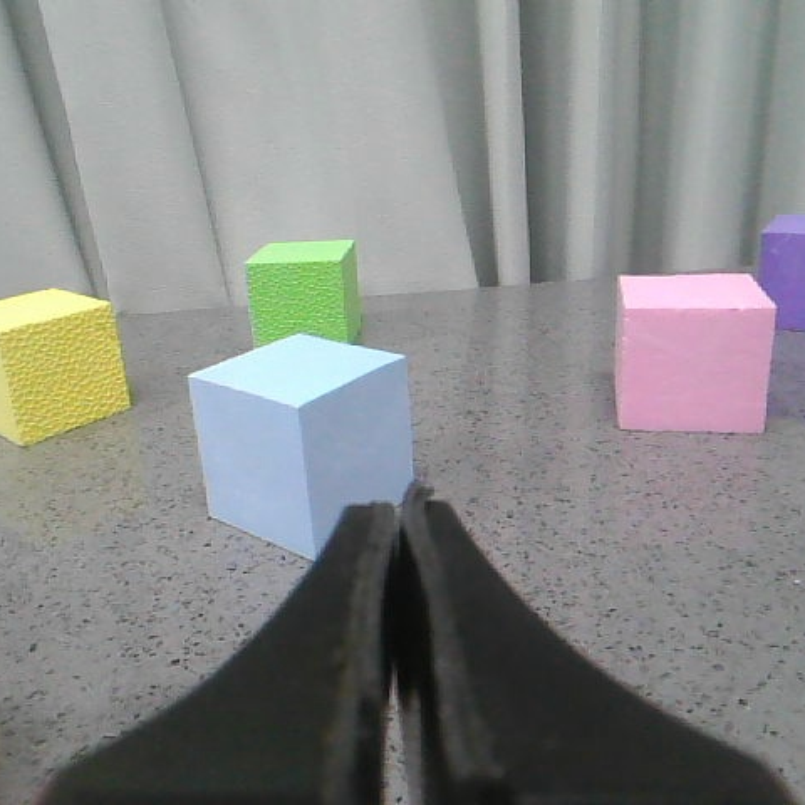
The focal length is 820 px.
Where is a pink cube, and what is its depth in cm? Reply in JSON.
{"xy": [693, 342], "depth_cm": 36.3}
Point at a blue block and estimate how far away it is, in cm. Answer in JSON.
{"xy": [302, 420], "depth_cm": 27.9}
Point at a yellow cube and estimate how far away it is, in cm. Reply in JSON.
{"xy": [37, 356], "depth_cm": 40.5}
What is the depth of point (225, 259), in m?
0.638
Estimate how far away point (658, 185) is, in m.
0.675
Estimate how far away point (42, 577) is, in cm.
29.8
